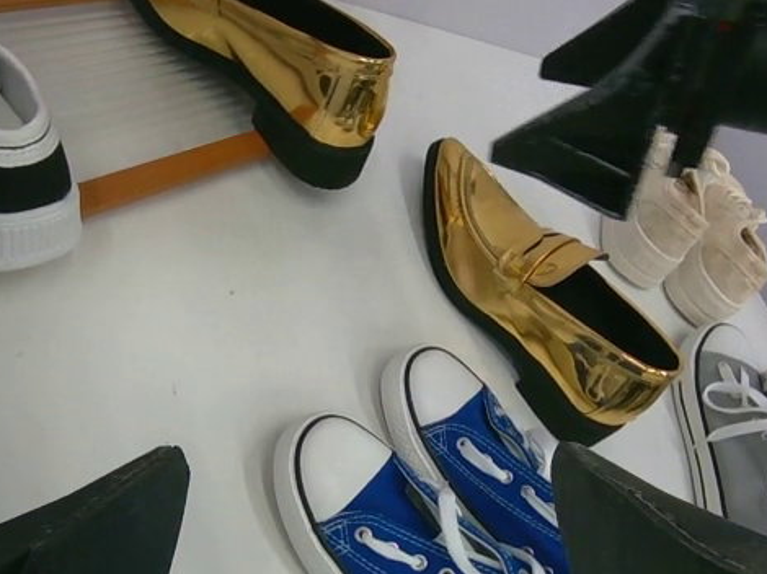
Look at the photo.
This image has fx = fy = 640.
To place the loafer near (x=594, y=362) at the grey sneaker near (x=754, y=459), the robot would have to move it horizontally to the right in the image.
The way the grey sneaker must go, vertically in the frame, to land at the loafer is up.
